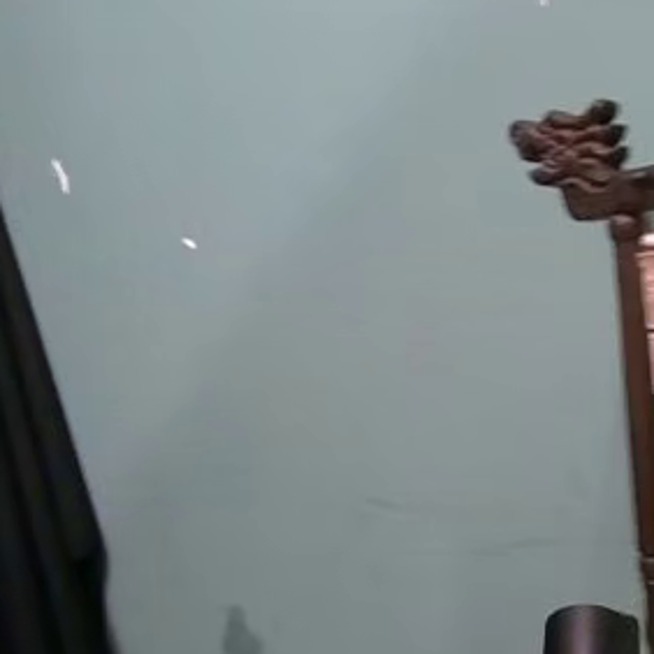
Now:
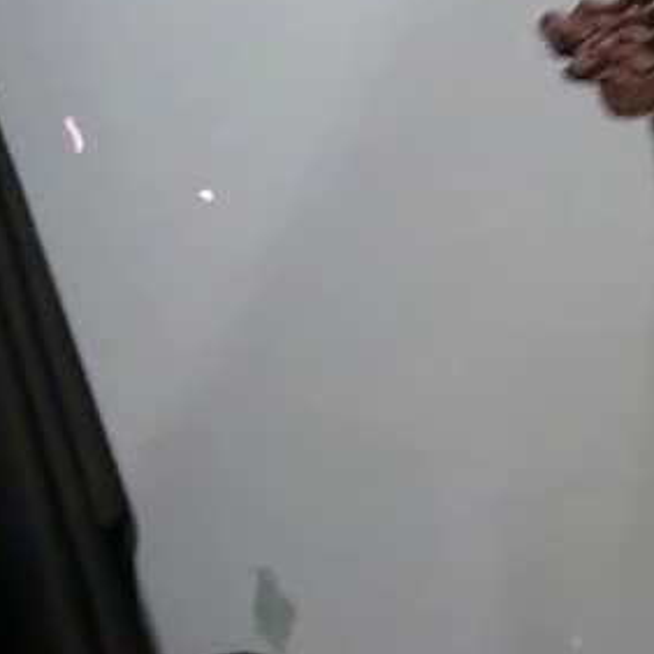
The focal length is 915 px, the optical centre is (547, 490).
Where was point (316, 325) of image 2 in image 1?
[292, 375]
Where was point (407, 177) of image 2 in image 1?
[384, 241]
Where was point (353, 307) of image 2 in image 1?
[329, 360]
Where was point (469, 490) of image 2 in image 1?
[436, 540]
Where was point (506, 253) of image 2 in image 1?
[477, 319]
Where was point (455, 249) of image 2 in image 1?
[428, 312]
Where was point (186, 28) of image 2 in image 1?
[175, 86]
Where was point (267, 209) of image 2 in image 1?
[248, 262]
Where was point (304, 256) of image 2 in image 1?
[283, 308]
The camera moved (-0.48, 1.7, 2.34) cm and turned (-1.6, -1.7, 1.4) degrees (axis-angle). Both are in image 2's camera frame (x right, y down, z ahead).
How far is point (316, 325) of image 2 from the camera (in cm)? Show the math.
In image 1: (292, 375)
Lens distortion: small
Without the rotation = (292, 375) rotated by (1.6, 1.7, -1.4) degrees = (317, 356)
Disparity in y = 356 - 325 = 31 px
Pixels from centre = 356 - 490 = -134 px
Depth = (focal length * move down - pixels from centre * move ahead) / disparity = (915 * 1.7 - (-134) * 2.34) / 31 = (1555.5 - (-313.56)) / 31 = 1869.06 / 31 = 60.3 cm
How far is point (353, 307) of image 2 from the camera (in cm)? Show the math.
In image 1: (329, 360)
Lens distortion: small
Without the rotation = (329, 360) rotated by (1.6, 1.7, -1.4) degrees = (353, 340)
Disparity in y = 340 - 307 = 33 px
Pixels from centre = 340 - 490 = -150 px
Depth = (focal length * move down - pixels from centre * move ahead) / disparity = (915 * 1.7 - (-150) * 2.34) / 33 = (1555.5 - (-351)) / 33 = 1906.5 / 33 = 57.8 cm
